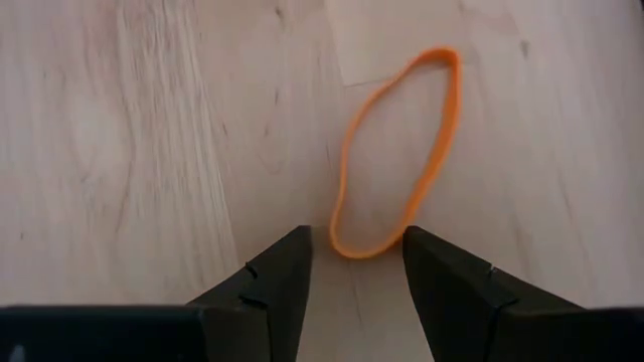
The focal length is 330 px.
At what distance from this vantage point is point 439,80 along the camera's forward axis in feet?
0.301

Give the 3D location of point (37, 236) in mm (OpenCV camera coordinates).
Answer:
(-79, 15, 89)

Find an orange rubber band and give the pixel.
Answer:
(396, 151)

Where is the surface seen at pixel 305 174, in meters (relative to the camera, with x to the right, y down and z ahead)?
(-0.005, -0.002, 0.091)

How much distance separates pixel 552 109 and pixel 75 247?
0.457 feet

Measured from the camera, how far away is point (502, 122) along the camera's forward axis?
3.62 inches

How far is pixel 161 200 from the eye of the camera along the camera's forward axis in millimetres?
90

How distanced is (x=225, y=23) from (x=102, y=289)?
0.081 metres

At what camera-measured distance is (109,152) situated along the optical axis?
89 mm

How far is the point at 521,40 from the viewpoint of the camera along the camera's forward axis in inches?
3.63

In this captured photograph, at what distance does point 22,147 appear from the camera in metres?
0.089

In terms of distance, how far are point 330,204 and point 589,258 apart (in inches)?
2.97

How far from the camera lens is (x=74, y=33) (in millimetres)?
90

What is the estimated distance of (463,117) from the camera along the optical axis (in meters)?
0.092

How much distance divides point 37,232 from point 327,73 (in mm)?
91
